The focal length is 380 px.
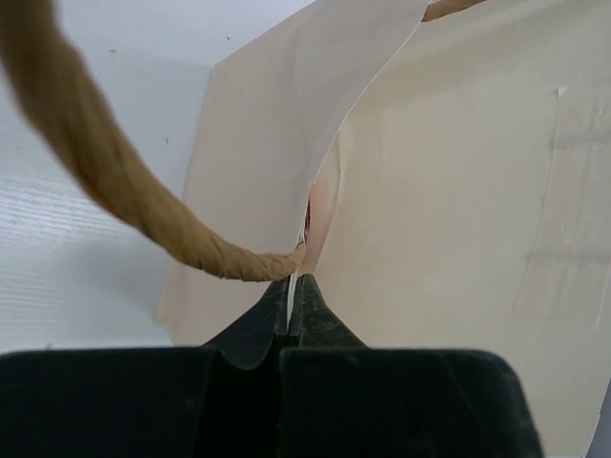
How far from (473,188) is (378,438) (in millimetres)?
213

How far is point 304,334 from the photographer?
6.1 centimetres

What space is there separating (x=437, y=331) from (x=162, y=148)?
0.948ft

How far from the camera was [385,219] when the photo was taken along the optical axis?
0.223 meters

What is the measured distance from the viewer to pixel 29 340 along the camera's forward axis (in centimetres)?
30.4

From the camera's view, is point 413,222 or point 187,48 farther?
point 187,48

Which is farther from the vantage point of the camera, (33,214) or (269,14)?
(269,14)

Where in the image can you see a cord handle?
(84, 162)

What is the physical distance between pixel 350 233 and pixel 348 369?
0.203 metres

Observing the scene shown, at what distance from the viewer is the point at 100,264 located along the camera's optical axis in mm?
332

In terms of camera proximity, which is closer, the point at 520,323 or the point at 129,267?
the point at 520,323

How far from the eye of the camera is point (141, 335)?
34.6cm

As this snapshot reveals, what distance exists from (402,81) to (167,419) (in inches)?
8.18

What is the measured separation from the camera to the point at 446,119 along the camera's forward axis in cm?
20.8

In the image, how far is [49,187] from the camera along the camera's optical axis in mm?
315

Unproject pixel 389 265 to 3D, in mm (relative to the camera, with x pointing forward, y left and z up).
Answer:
(220, -48, -21)

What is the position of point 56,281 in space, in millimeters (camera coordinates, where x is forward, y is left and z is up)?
(315, 207, -44)

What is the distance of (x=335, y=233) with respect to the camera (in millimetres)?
230
